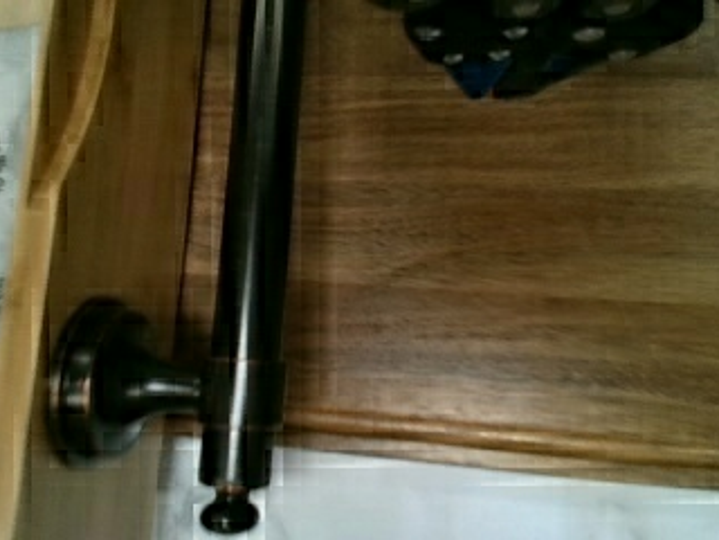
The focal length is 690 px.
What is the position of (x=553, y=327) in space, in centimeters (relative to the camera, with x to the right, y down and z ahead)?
(7.2, 2.1, 25.7)

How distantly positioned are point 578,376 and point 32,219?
188 millimetres

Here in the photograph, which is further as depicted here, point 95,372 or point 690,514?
point 690,514

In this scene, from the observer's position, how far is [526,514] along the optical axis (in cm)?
26.0

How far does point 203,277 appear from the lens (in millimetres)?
283

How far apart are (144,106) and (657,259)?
193 mm

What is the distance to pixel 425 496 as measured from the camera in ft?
0.878

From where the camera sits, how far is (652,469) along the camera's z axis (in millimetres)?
246

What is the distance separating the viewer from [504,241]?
26.5cm

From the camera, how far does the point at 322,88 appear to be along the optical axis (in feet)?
0.944

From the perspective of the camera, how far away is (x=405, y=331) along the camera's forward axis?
0.873ft

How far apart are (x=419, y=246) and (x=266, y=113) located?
85mm

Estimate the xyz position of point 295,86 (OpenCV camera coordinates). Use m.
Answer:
(-0.021, -0.059, 0.222)

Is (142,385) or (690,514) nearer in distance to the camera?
(142,385)

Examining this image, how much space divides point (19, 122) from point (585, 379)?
23.3 cm

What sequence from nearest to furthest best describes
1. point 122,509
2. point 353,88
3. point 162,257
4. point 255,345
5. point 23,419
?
point 23,419
point 255,345
point 122,509
point 162,257
point 353,88

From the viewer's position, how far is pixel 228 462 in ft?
0.652

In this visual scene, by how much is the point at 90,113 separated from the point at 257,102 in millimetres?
50

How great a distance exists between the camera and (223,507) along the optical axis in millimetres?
198

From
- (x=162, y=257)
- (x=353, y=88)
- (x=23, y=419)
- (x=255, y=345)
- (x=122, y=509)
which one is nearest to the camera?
(x=23, y=419)

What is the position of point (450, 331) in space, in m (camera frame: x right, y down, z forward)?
(0.035, 0.023, 0.263)

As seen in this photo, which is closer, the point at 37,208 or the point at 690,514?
the point at 37,208

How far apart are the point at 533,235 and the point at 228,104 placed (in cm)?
13.8
